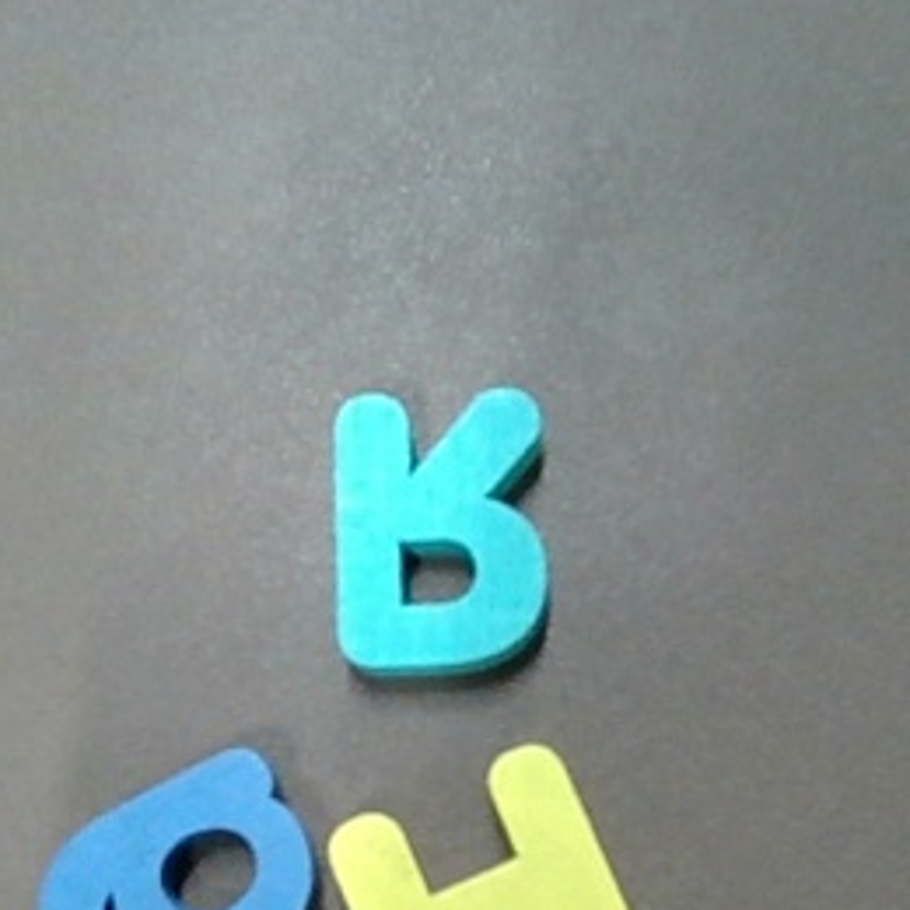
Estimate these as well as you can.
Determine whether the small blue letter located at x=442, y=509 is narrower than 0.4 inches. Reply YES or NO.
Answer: NO
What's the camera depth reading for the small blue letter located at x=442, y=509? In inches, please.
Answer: It's roughly 6.4 inches from the lens.
